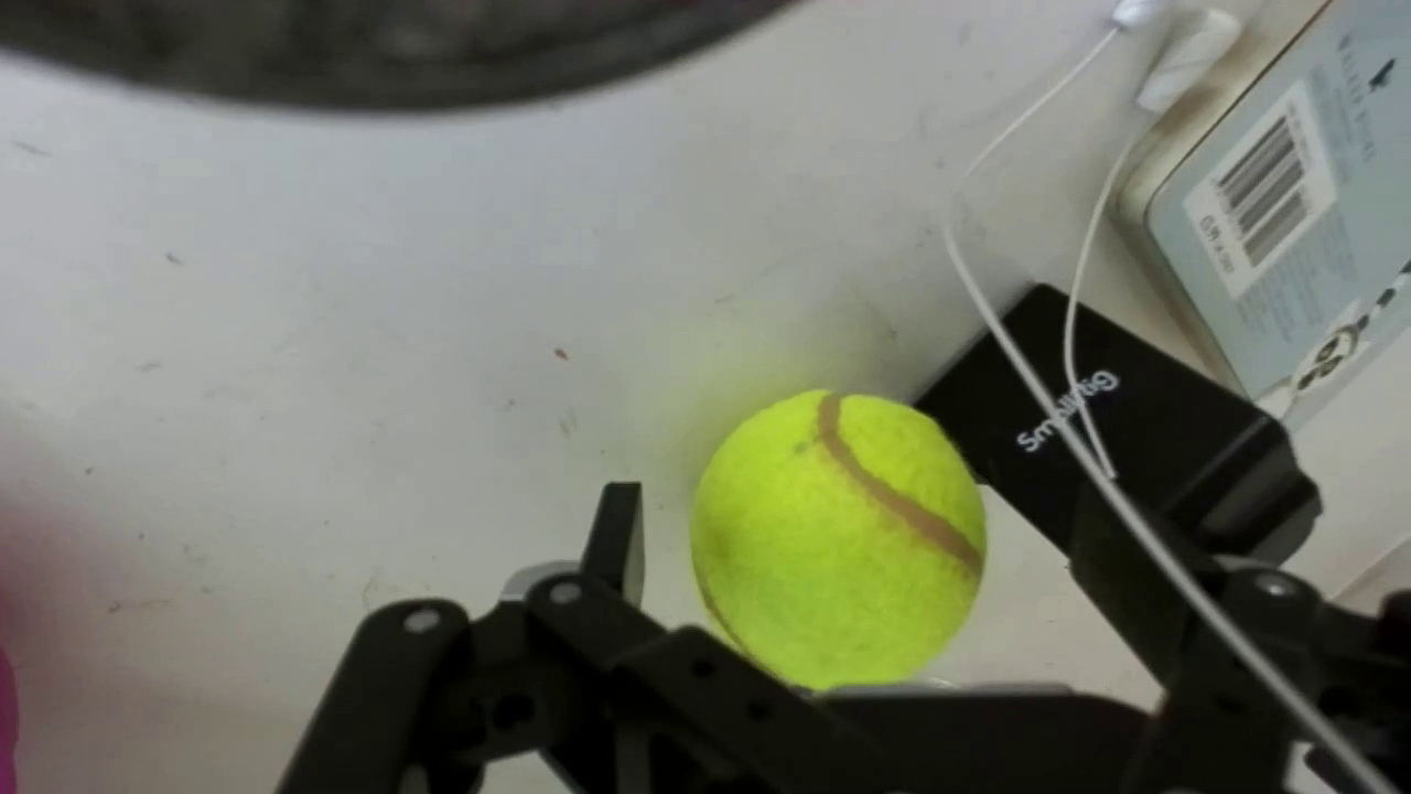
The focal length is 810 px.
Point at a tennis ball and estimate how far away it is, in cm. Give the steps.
Position in the image: (840, 511)
Edge pixels: (691, 539), (984, 539)
Size in the image = 984 - 691 = 293 px
Actual size ≈ 5.9 cm
Distance = focal length * actual size / size in the image = 810 * 5.9 / 293 = 16.3 cm
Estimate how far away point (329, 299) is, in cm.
13.1
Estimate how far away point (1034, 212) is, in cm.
18.7
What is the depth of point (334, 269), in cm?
12.9
